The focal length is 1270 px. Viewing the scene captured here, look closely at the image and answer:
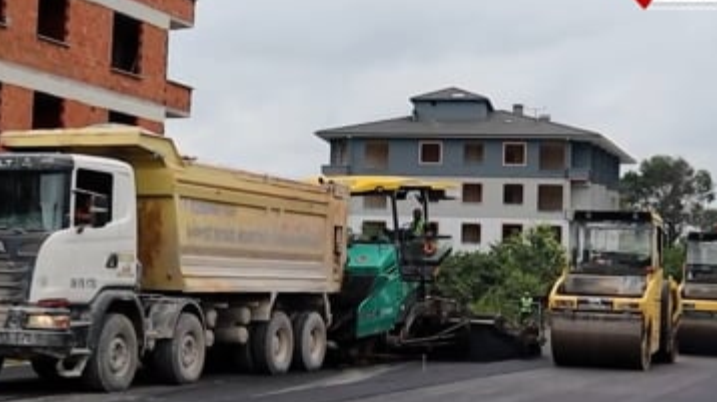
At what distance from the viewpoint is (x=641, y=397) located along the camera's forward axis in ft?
55.2

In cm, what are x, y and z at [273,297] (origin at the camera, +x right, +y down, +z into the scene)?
(-126, 142, 1879)

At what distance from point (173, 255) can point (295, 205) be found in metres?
3.47

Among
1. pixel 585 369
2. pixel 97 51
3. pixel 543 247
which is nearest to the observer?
pixel 585 369

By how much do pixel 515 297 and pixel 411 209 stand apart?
50.0ft

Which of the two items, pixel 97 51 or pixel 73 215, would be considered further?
pixel 97 51

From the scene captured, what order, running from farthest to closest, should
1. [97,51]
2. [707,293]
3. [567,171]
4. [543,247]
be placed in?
1. [567,171]
2. [543,247]
3. [97,51]
4. [707,293]

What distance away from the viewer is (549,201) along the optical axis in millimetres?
68714

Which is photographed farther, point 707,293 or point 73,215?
point 707,293

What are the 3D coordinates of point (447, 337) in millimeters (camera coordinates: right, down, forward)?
(1581, 2425, 22815)

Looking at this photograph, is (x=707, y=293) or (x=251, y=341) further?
(x=707, y=293)

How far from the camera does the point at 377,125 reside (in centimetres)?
7155

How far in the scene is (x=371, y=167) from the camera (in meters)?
70.8

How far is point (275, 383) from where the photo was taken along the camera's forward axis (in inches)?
687

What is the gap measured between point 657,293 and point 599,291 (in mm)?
1359

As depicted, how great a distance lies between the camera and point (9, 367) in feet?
63.7

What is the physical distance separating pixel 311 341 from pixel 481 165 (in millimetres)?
50149

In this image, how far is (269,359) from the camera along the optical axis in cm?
1864

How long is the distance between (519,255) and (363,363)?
2581 cm

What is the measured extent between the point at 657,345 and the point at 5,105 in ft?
53.8

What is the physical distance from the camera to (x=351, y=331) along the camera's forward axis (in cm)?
2105

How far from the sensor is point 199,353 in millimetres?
17103

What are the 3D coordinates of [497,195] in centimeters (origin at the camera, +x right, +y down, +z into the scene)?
(745, -32, 6905)
